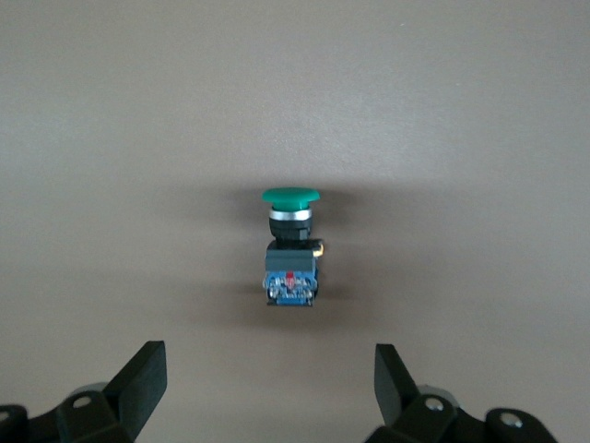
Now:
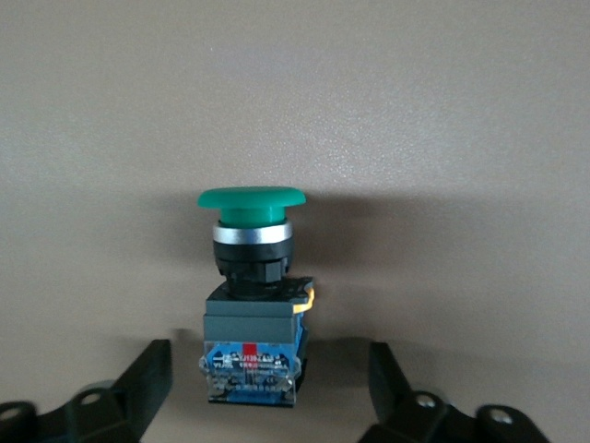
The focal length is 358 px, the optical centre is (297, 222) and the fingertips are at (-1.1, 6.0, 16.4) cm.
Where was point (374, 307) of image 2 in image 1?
[359, 256]
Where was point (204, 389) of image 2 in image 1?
[264, 297]
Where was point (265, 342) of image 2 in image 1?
[298, 271]
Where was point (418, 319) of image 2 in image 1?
[390, 266]
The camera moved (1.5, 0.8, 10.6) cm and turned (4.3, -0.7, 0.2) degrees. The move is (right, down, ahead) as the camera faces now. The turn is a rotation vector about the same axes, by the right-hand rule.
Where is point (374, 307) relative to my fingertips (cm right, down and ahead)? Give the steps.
Match in image 1: (359, 256)
Lens distortion: small
Without the rotation = (359, 256) rotated by (-4.3, 0.7, -0.2) degrees = (364, 283)
Shift in y = 283 - 307 = -24 px
Pixels from centre = 283 - 222 = 61 px
Depth = (focal length × move down - pixels from centre × move ahead) / shift = (358 × 0.8 - 61 × 10.6) / (-24) = (286.4 - 646.6) / (-24) = -360.2 / (-24) = 15.0 cm
Right of the camera = (x - centre x) × depth / focal length = (374 - 297) × 15.0 / 358 = 3.2 cm
Down from the camera = (y - centre y) × depth / focal length = (307 - 222) × 15.0 / 358 = 3.6 cm
From the fingertips = (right, down, depth) - fingertips = (3.2, 3.6, 15.0) - (-1.1, 6.0, 16.4) = (4.3, -2.4, -1.4) cm
Between the fingers? no
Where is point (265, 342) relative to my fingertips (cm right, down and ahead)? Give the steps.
Match in image 1: (298, 271)
Lens distortion: small
Without the rotation = (298, 271) rotated by (-4.3, 0.7, -0.2) degrees = (303, 299)
Shift in y = 299 - 342 = -43 px
Pixels from centre = 299 - 222 = 77 px
Depth = (focal length × move down - pixels from centre × move ahead) / shift = (358 × 0.8 - 77 × 10.6) / (-43) = (286.4 - 816.2) / (-43) = -529.8 / (-43) = 12.3 cm
Right of the camera = (x - centre x) × depth / focal length = (265 - 297) × 12.3 / 358 = -1.1 cm
Down from the camera = (y - centre y) × depth / focal length = (342 - 222) × 12.3 / 358 = 4.1 cm
From the fingertips = (right, down, depth) - fingertips = (-1.1, 4.1, 12.3) - (-1.1, 6.0, 16.4) = (0.0, -1.9, -4.1) cm
Between the fingers? no
